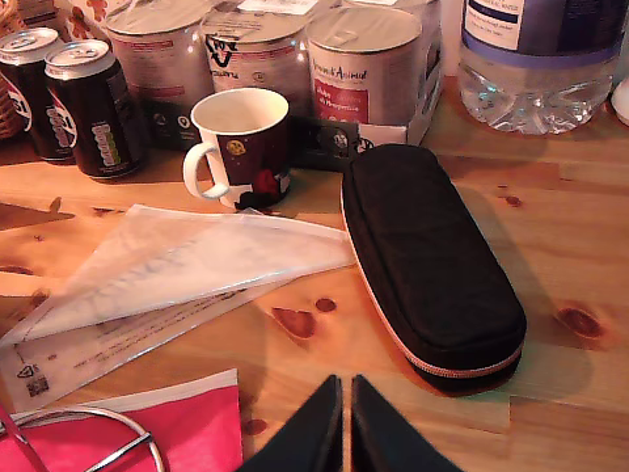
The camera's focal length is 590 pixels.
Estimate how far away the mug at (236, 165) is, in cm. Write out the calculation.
True size ≈ 10.7 cm
Edges: (236, 89), (236, 207)
Size in pixels = 207 − 89 = 118 px
Distance from the camera = focal length × true size ÷ size in pixels = 590 × 10.7 ÷ 118 = 53.5 cm
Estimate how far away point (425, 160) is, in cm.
49.6
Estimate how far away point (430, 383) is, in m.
0.379
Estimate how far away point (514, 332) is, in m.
0.355
